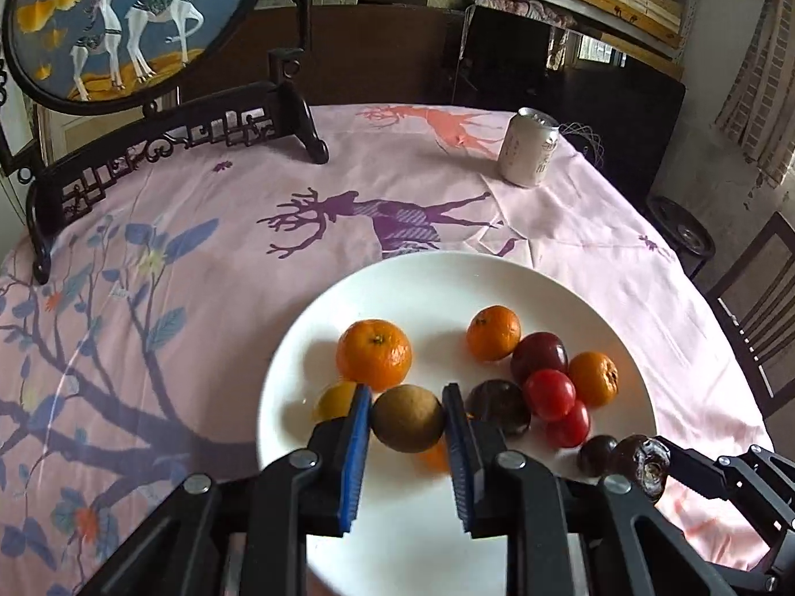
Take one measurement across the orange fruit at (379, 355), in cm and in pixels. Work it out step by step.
Real span ~ 4.4 cm
Edge pixels: (339, 339), (409, 367)
Span in pixels = sqrt((409 - 339)**2 + (367 - 339)**2) = 75 px
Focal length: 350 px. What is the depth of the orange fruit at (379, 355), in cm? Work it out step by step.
Distance from the camera = focal length * real span / span in pixels = 350 * 4.4 / 75 = 20.5 cm
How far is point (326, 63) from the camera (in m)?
0.848
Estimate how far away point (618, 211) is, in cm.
39.5
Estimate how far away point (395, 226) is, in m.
0.321
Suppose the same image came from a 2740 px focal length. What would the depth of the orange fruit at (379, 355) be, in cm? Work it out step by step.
Distance from the camera = focal length * real span / span in pixels = 2740 * 4.4 / 75 = 160.7 cm
